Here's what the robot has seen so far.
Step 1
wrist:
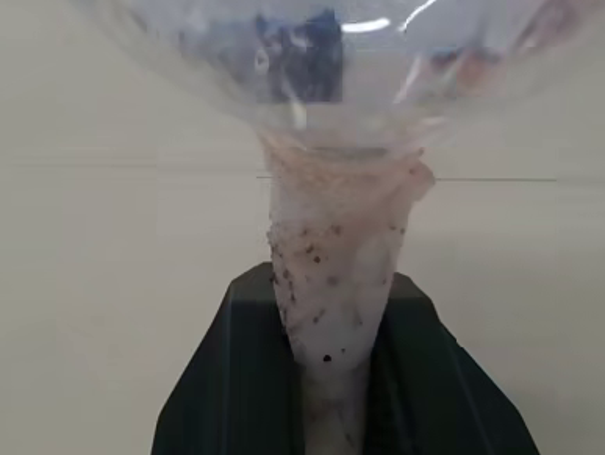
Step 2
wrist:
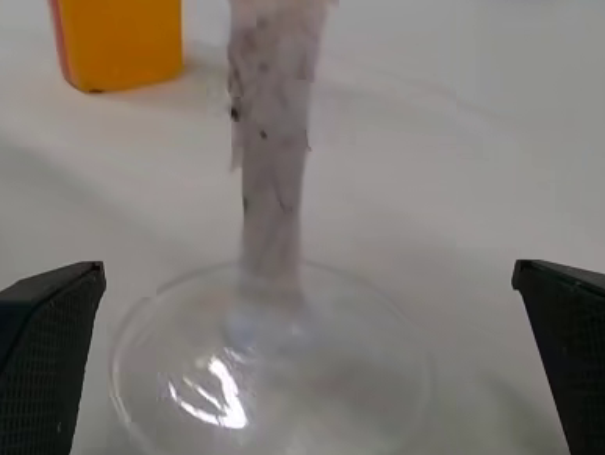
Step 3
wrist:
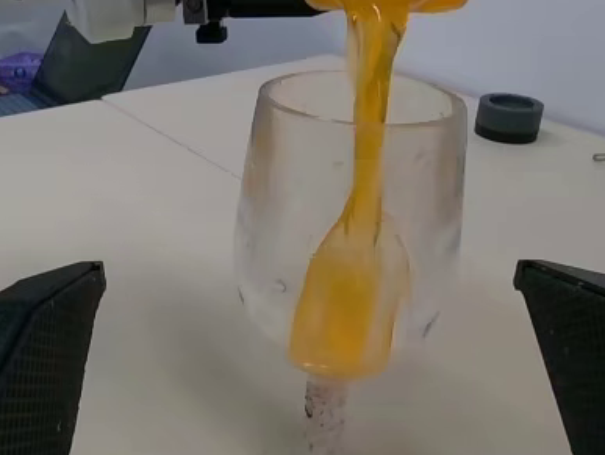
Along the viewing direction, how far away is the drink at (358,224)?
16.8 centimetres

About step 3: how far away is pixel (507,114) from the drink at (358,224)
49.9 centimetres

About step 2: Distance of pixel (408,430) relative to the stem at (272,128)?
6.3 centimetres

